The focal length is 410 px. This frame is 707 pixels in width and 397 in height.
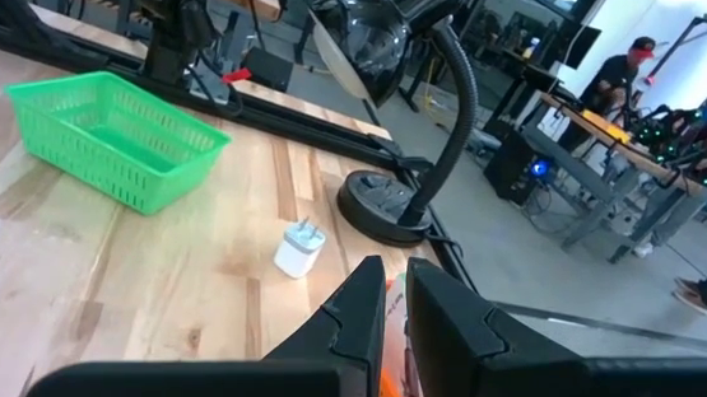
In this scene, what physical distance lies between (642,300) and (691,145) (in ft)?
3.67

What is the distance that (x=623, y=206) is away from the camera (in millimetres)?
3120

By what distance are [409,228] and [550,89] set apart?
11.704ft

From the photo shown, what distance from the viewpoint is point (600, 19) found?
3718mm

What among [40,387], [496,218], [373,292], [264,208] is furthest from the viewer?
[496,218]

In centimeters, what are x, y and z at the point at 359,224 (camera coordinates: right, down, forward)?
(0.8, 3.1, 49.2)

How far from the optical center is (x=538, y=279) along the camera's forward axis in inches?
95.71

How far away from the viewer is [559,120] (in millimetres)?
3473

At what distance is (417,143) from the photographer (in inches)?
137.21

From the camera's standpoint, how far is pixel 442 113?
4169mm

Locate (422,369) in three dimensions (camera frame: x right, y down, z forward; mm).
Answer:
(15, 36, 87)

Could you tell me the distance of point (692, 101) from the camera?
3.51 m

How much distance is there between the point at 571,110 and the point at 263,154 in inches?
128.78

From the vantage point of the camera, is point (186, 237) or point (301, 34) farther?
point (301, 34)

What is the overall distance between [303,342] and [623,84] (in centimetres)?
389.4

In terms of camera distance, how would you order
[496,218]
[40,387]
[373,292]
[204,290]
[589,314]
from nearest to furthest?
[40,387]
[373,292]
[204,290]
[589,314]
[496,218]

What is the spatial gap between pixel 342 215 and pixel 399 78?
173 millimetres

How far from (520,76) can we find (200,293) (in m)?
3.91

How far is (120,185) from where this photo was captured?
1.147 feet

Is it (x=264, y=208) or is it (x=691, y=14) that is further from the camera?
(x=691, y=14)

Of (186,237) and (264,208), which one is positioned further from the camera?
(264,208)

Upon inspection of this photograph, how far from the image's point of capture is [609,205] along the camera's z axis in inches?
109.89

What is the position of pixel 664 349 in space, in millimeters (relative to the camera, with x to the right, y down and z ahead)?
(1831, 889, 2345)
